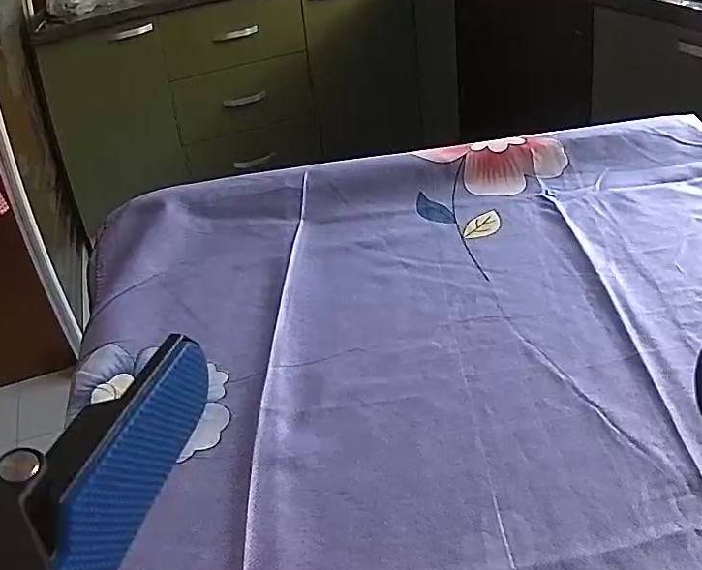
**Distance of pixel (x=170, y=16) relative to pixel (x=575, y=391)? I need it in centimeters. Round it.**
About 170 cm apart.

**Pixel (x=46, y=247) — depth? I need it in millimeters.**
Around 1358 mm.

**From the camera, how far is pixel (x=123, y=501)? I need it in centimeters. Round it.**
About 9 cm.

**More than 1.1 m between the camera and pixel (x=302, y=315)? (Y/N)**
N.

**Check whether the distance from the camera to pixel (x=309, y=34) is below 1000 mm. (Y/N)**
N.

